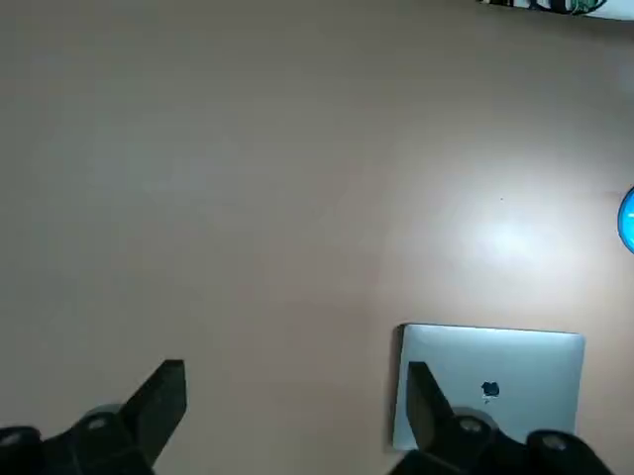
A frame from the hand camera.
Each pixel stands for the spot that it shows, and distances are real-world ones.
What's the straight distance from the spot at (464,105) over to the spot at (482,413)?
~49.3 cm
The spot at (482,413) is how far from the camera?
~61.9 cm
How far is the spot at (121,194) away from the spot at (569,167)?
~70.2 cm
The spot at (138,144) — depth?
~57.6 cm
